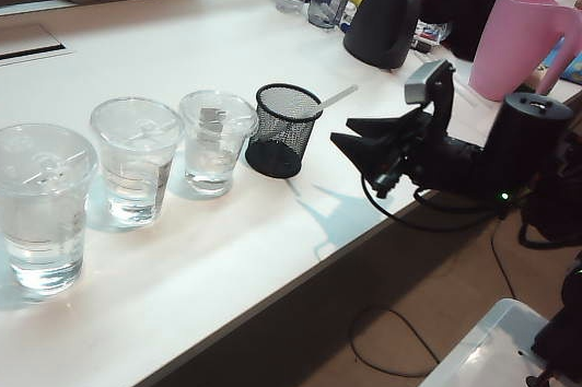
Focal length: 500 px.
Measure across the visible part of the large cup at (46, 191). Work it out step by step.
Real size ≈ 15.2 cm
Opposite edges: (20, 125), (78, 272)
Apparent size = √((78 - 20)² + (272 - 125)²) = 158 px
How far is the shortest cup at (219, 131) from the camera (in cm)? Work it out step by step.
Real size ≈ 12.9 cm
Opposite edges: (216, 90), (225, 193)
Apparent size = √((225 - 216)² + (193 - 90)²) = 103 px
Distance = focal length · real size / apparent size = 500 · 12.9 / 103 = 62.6 cm
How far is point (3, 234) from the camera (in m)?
0.429
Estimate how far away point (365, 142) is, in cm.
56.2
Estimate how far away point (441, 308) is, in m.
1.626
